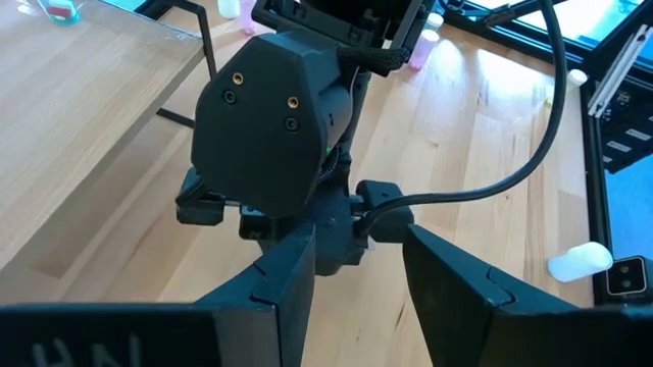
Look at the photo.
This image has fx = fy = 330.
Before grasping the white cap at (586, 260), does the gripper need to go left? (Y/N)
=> N
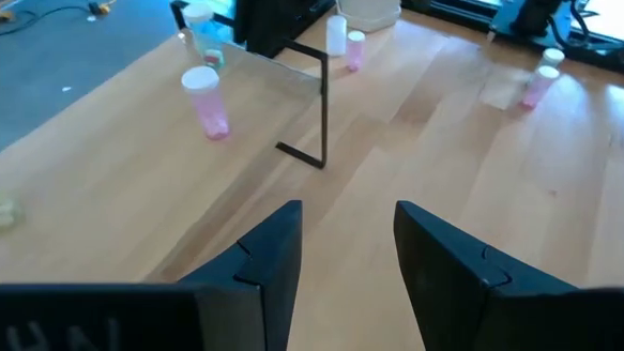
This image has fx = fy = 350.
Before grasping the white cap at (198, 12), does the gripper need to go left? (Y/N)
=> Y
